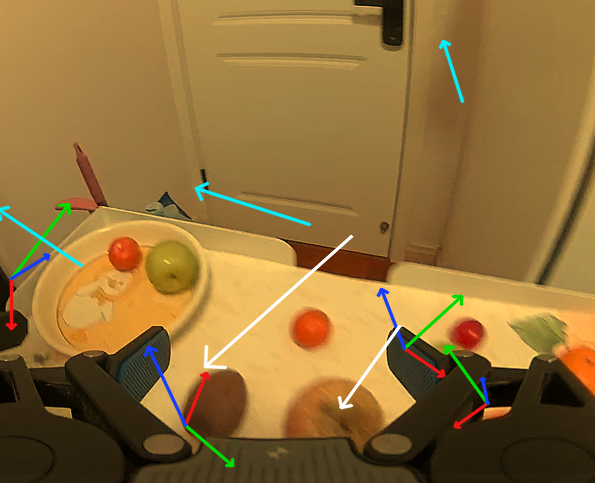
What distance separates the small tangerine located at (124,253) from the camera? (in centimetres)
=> 41 cm
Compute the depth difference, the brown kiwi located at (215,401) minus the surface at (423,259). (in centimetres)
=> -119 cm
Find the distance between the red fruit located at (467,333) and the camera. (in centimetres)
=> 33 cm
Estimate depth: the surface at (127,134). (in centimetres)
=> 112 cm
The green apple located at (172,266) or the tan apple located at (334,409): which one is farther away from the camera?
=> The green apple
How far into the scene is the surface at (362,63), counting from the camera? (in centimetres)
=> 107 cm
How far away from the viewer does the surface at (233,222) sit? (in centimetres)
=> 165 cm
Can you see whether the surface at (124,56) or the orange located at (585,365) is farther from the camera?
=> The surface at (124,56)
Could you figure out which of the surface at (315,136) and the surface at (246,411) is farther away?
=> The surface at (315,136)
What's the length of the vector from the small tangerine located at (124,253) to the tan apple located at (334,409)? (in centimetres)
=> 29 cm
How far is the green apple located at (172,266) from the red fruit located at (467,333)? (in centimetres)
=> 29 cm
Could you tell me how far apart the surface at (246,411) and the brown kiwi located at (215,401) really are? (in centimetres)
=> 4 cm
